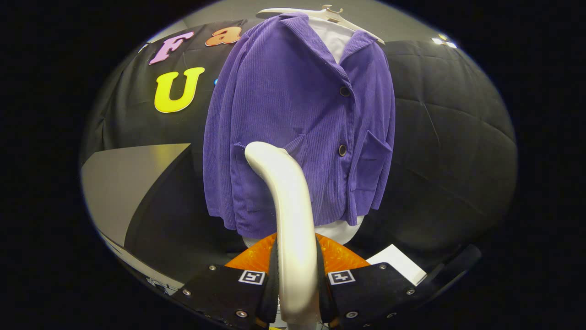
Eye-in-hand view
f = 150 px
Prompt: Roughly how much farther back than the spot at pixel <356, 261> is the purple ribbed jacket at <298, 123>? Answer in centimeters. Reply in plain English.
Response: The camera's distance to the purple ribbed jacket at <298, 123> is greater than its distance to the spot at pixel <356, 261> by 15.9 cm.

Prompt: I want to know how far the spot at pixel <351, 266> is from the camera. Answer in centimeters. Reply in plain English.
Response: The spot at pixel <351, 266> appears at a camera distance of 7.4 cm.

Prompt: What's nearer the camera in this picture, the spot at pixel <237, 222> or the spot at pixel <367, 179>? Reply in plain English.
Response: Between the spot at pixel <237, 222> and the spot at pixel <367, 179>, the lens is nearest to the spot at pixel <237, 222>.

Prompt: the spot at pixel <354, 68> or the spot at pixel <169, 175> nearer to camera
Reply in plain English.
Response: Of the spot at pixel <354, 68> and the spot at pixel <169, 175>, the camera is closer to the spot at pixel <169, 175>.

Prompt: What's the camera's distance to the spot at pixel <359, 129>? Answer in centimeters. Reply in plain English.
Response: The distance between the camera and the spot at pixel <359, 129> comes out to 26.3 cm.

